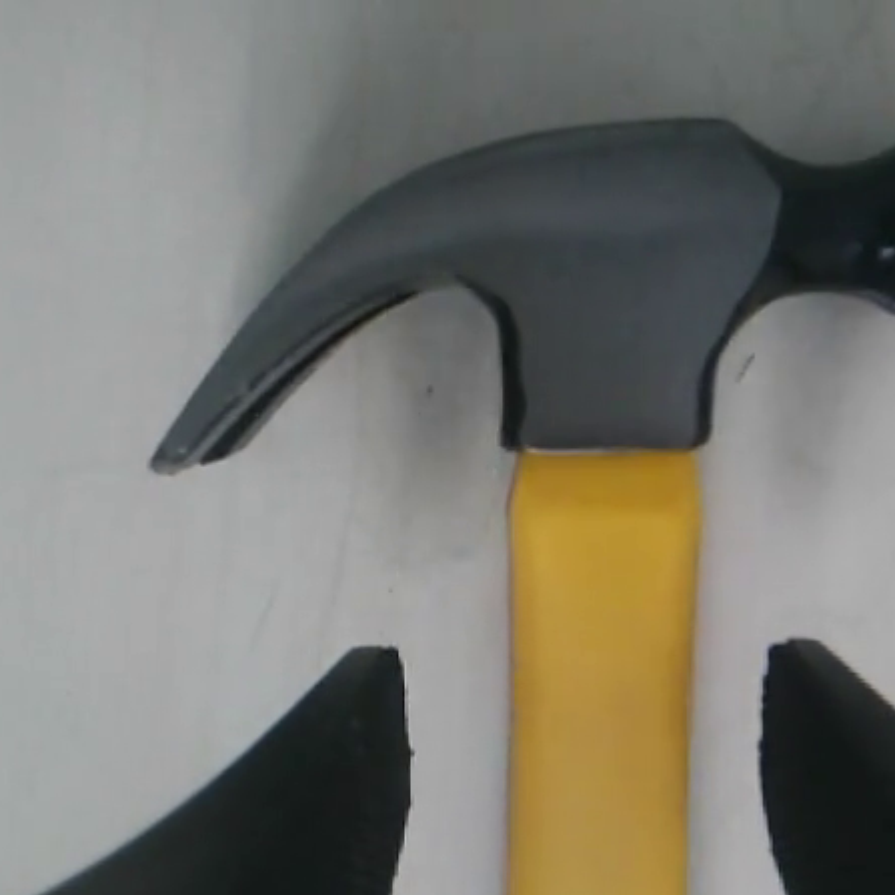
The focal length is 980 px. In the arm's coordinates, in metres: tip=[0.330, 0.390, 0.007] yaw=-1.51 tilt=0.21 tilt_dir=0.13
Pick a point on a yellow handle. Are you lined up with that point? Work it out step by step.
Yellow handle: at (603, 603)
Where the gripper would land: (587, 704)
Error right in the picture ~ 0.002 m
Error up in the picture ~ 0.014 m
Picture right, in the arm's axes = (cos(yaw), sin(yaw)) = (cos(-1.51), sin(-1.51)) = (0.061, -0.998)
Picture up, in the arm's axes = (-sin(yaw), cos(yaw)) = (0.998, 0.061)
Move = error right * picture right + error up * picture up = 0.002 * (0.061, -0.998) + 0.014 * (0.998, 0.061) = (0.014, -0.001) m
Goal = tip + move = (0.330, 0.390) + (0.014, -0.001) = (0.344, 0.389) m
Length of the move = sqrt(0.014**2 + (-0.001)**2) = 0.014 m
Lined up (within 0.02 m)? 0.014 < 0.02, so yes
